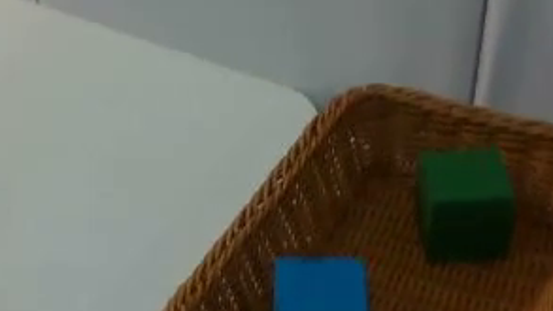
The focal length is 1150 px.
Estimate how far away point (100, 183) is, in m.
0.802
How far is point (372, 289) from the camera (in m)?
0.695
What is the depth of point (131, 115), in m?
0.862
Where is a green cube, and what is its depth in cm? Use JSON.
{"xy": [465, 191], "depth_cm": 68.0}
